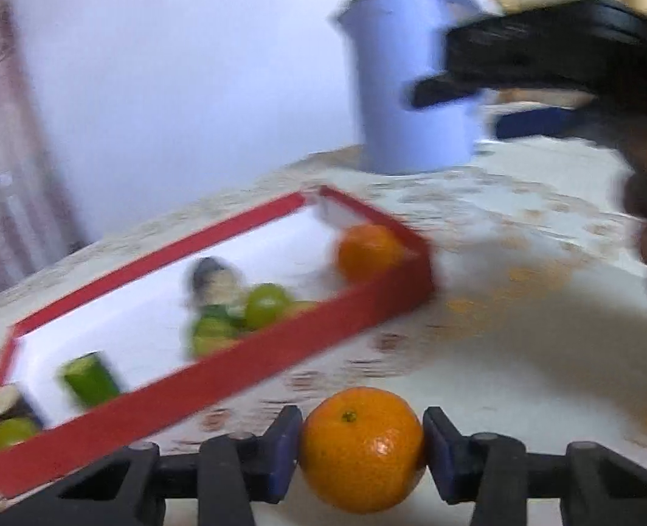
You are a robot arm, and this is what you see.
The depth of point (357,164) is 24.3 inches.
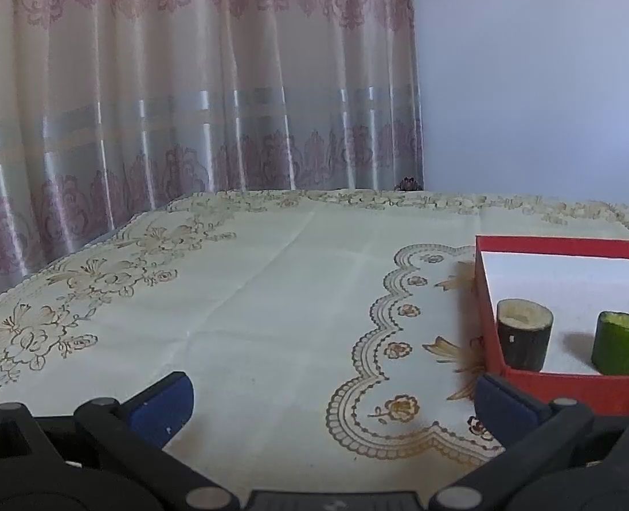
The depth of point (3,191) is 21.5 inches.
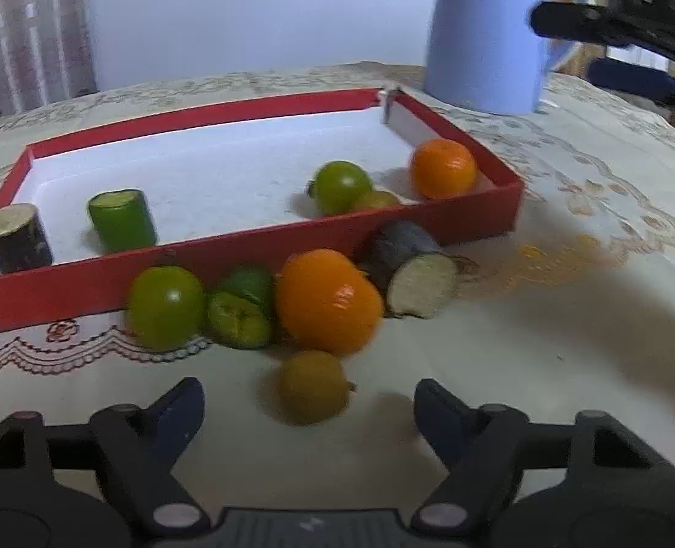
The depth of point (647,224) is 11.9 inches.
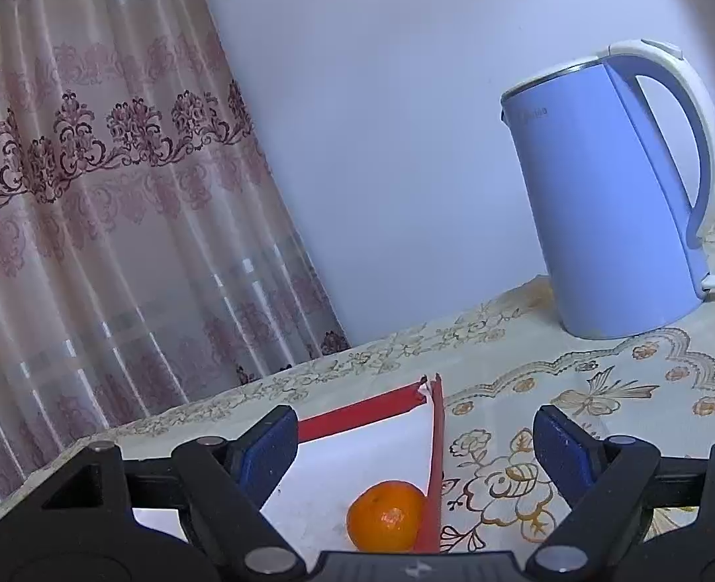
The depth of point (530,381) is 14.7 inches.
